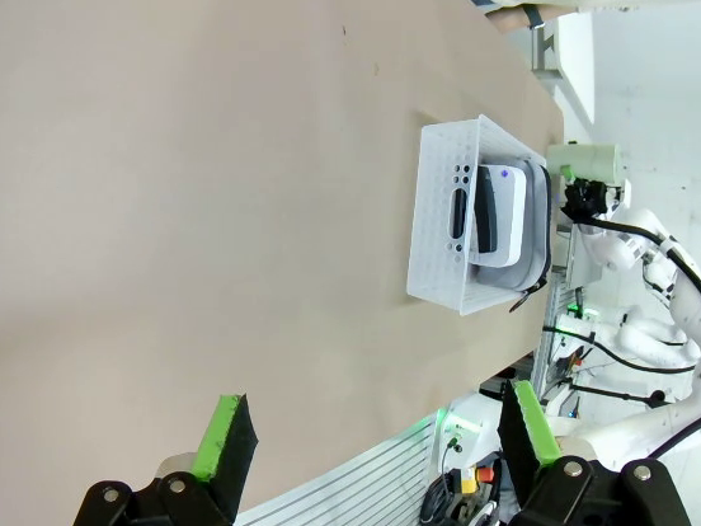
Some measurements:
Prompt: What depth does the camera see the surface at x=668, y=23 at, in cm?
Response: Estimated at 236.3cm.

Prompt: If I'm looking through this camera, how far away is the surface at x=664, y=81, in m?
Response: It's roughly 2.862m from the lens.

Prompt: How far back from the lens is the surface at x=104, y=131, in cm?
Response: Roughly 23.4cm.

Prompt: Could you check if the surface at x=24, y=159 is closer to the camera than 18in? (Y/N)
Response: Y

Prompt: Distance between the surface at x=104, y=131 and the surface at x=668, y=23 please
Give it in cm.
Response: Just about 357.6cm.

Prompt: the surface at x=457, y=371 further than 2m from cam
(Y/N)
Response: N

